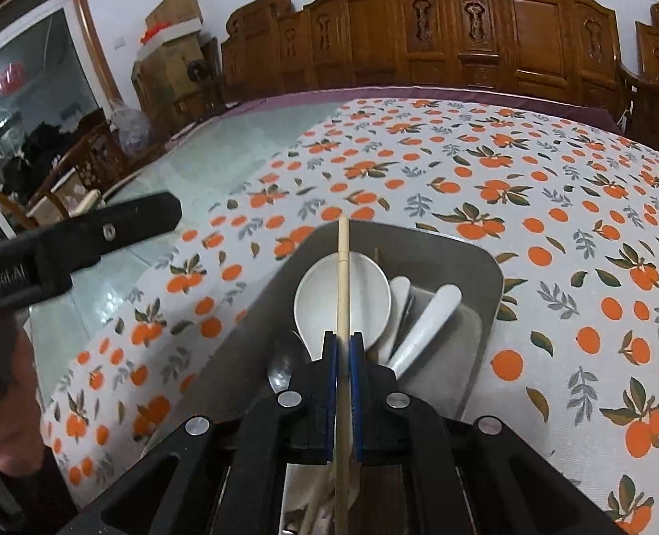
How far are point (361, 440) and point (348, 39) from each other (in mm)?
1466

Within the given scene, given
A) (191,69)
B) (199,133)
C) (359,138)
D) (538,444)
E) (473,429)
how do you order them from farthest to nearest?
(191,69) → (199,133) → (359,138) → (538,444) → (473,429)

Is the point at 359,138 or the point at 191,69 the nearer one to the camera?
the point at 359,138

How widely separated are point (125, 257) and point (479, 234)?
464 mm

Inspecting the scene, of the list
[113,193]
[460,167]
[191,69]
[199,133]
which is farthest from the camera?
[191,69]

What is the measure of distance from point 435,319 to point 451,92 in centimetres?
104.7

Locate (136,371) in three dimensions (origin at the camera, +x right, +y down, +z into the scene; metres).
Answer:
(-0.175, 0.093, 0.213)

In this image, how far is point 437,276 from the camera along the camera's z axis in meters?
0.18

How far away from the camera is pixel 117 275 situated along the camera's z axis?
34.7 cm

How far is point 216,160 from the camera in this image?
1.775ft

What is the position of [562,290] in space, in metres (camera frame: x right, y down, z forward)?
(0.171, 0.017, 0.168)

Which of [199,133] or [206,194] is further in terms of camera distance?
[199,133]

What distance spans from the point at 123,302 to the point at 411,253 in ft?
1.04

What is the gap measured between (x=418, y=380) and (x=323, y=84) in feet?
4.80

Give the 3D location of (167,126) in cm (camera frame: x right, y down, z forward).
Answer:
(-97.9, -84.0, 142.7)

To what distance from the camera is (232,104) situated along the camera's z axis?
62.12 inches

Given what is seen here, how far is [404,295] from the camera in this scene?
174mm

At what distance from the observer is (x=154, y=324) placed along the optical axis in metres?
0.25

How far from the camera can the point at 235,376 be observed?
15.8 centimetres

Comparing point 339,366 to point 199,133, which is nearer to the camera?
point 339,366

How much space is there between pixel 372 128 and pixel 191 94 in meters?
1.60

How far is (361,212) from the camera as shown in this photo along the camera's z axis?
27.3 cm

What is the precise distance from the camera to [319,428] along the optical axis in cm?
7.2
